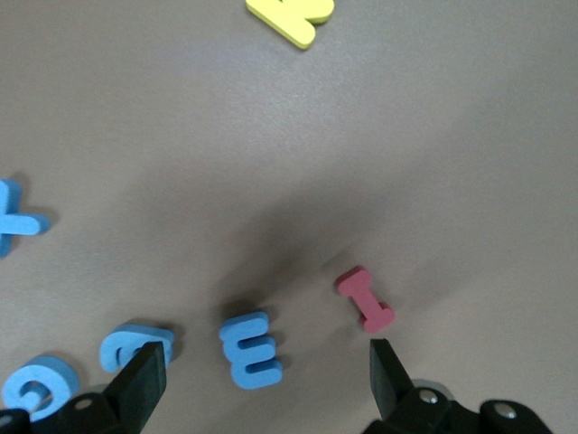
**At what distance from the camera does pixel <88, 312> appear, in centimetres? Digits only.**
17.0

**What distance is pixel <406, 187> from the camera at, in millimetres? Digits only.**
166

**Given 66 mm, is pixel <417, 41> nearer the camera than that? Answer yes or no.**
No

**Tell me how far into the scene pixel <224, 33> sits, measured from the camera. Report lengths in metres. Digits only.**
0.151

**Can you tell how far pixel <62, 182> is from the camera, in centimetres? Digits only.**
15.9

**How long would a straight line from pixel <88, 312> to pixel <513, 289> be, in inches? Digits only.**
8.4

